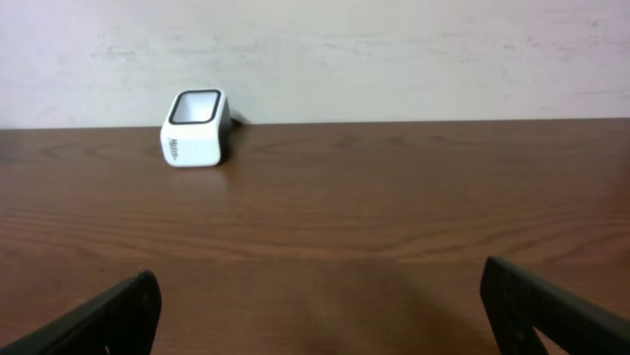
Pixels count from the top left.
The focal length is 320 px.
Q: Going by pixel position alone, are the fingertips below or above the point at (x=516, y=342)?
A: above
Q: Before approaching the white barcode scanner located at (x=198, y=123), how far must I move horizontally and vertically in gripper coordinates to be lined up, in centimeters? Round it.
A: 17 to the left, then 5 down
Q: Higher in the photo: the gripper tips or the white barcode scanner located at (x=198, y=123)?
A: the white barcode scanner located at (x=198, y=123)
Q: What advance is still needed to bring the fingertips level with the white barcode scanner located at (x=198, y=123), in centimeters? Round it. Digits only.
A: 39
